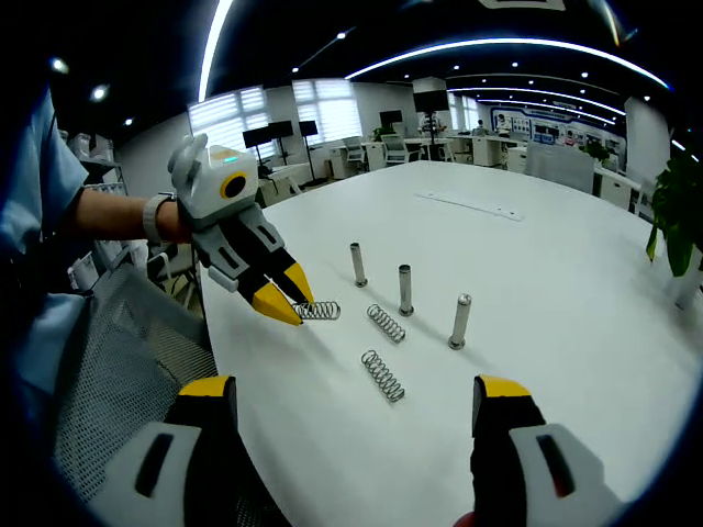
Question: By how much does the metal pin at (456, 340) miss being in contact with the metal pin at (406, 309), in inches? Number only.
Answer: 2

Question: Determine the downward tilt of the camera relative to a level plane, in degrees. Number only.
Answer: 31

